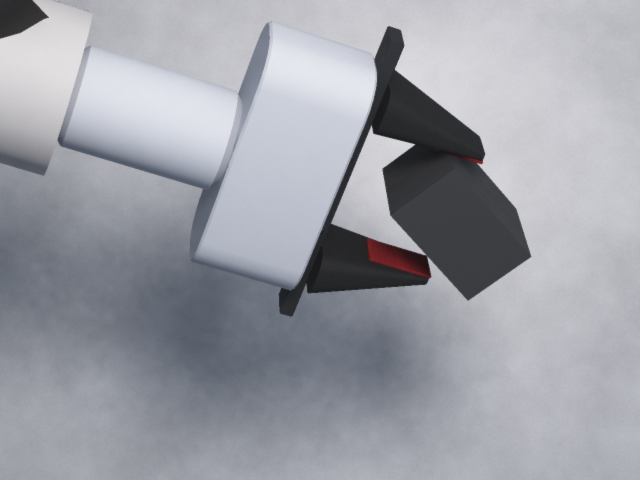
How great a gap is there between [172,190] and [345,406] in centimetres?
15.6

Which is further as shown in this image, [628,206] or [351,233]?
[628,206]

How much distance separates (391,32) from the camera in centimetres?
64.8

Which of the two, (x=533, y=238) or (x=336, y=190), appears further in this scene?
(x=533, y=238)

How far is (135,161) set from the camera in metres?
0.650

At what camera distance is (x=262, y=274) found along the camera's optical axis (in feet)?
2.207

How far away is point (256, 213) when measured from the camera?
0.657 m

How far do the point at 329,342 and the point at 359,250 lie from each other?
9.94 inches

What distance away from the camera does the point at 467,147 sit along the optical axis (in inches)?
25.98

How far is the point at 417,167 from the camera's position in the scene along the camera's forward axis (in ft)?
2.220

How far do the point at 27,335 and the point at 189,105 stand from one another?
33.2 cm

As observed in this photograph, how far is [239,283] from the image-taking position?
3.082 feet

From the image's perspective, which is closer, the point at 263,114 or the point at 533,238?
the point at 263,114

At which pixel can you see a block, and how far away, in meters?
(455, 217), 0.664 meters

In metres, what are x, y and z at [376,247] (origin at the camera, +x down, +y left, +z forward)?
(0.003, -0.024, 0.696)

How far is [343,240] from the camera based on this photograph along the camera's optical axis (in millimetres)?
694

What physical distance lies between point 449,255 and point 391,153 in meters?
0.278

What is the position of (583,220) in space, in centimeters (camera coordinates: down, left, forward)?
(-1.1, -14.9, 94.2)
